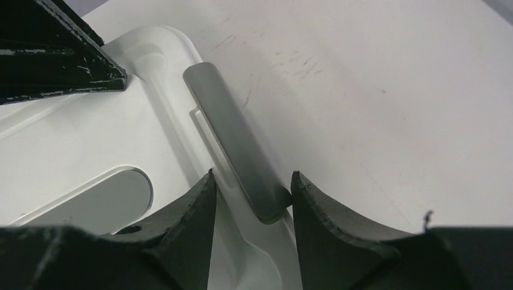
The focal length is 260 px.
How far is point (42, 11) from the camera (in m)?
0.113
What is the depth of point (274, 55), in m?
0.331
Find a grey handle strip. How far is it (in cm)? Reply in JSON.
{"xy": [268, 194], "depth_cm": 13.5}
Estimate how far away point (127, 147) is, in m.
0.155
